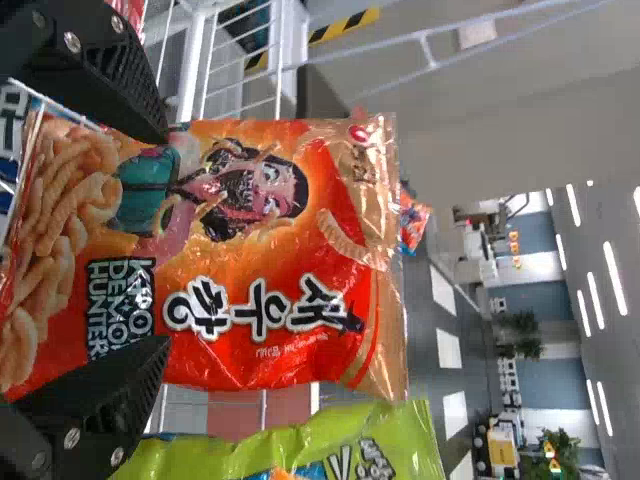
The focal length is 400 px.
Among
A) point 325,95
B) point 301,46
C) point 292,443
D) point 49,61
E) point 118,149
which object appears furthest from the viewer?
point 301,46

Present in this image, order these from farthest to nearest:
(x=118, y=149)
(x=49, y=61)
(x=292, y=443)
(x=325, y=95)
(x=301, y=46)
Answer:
(x=301, y=46)
(x=325, y=95)
(x=118, y=149)
(x=292, y=443)
(x=49, y=61)

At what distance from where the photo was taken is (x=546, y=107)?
4.245 feet

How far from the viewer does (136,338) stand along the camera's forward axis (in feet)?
0.586

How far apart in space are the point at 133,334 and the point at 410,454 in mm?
139

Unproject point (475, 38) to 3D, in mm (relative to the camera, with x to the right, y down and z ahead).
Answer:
(521, -689, 1347)

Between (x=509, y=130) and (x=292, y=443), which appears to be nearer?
(x=292, y=443)

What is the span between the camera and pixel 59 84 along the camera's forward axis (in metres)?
0.114

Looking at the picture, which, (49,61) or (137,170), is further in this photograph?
(137,170)

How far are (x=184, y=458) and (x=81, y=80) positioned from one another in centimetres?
14.8

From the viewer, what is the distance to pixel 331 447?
17.5cm

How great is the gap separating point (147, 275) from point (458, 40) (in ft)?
4.906

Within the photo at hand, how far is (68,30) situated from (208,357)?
138 millimetres

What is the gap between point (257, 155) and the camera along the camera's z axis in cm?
21.6

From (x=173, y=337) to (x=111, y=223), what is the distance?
2.53 inches

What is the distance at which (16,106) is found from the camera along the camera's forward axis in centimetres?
25.6

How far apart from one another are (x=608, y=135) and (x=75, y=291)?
1.745 metres

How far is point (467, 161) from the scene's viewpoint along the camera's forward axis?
1574mm

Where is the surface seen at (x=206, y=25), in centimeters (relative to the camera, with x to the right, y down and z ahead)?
(-11.5, -20.7, 38.1)

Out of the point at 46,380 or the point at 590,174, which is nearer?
the point at 46,380

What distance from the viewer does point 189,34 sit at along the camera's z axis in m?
0.364

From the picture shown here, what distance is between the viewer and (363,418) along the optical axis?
7.41 inches

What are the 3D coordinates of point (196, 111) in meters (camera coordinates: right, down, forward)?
(-0.114, -0.113, 0.351)
